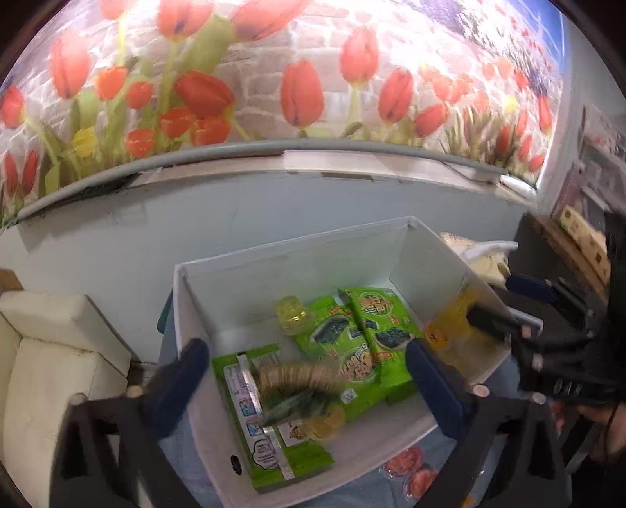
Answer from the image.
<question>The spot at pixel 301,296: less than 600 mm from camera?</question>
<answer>Yes</answer>
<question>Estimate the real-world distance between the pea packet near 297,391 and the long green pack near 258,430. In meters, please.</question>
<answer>approx 0.064 m</answer>
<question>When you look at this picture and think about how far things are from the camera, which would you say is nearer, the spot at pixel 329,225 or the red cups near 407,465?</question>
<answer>The red cups near 407,465 is closest.</answer>
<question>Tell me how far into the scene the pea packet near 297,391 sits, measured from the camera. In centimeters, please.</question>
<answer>Its depth is about 18.2 cm.</answer>
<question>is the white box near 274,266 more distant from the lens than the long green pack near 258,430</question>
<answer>Yes</answer>
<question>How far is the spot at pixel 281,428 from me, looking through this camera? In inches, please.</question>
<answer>The spot at pixel 281,428 sits about 7.5 in away.</answer>
